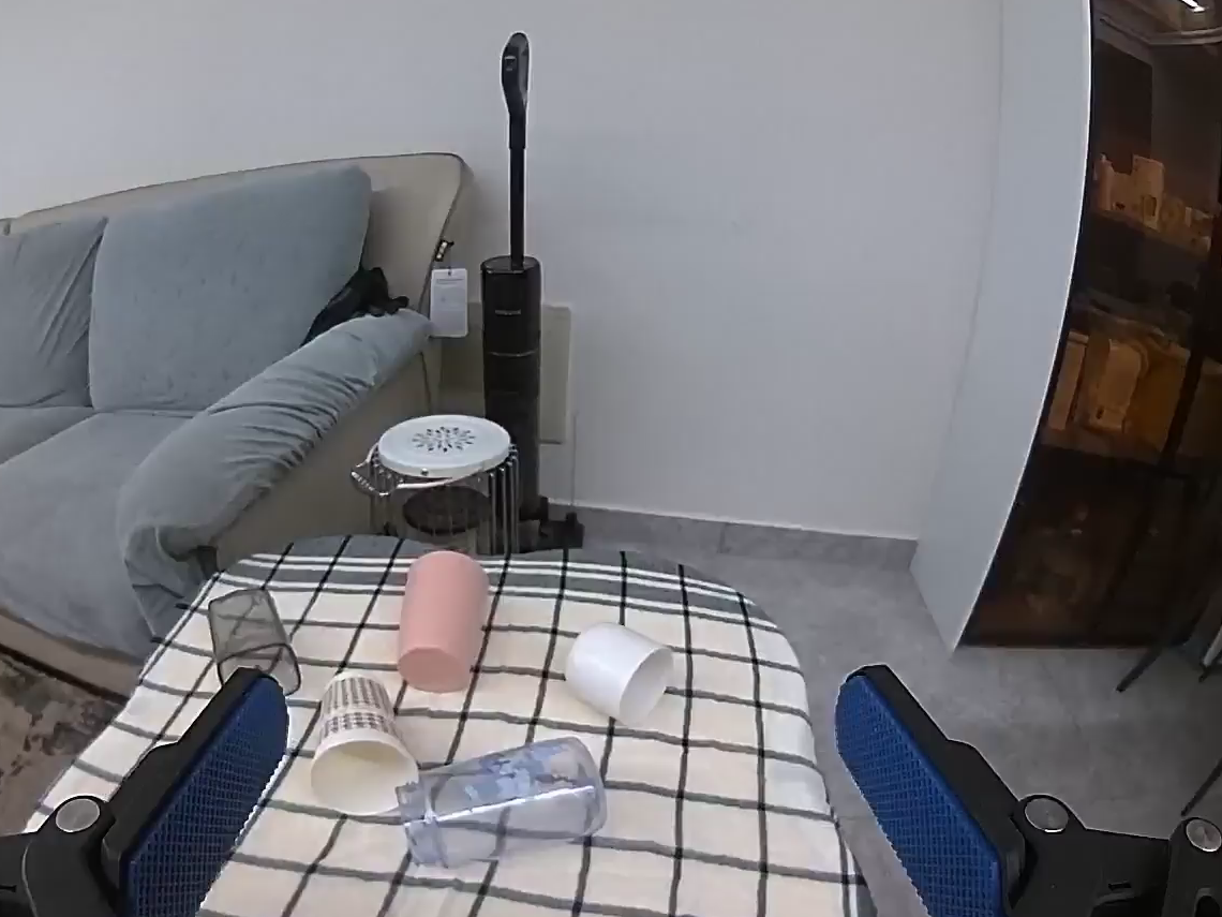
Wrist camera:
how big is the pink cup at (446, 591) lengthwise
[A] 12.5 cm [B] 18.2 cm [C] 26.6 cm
[A]
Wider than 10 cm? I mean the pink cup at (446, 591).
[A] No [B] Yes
[A]
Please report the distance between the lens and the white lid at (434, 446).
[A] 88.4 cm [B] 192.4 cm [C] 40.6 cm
[A]
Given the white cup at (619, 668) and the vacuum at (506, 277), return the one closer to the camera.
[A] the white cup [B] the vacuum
[A]
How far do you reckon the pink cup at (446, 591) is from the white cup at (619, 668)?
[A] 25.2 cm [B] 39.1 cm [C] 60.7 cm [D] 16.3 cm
[D]
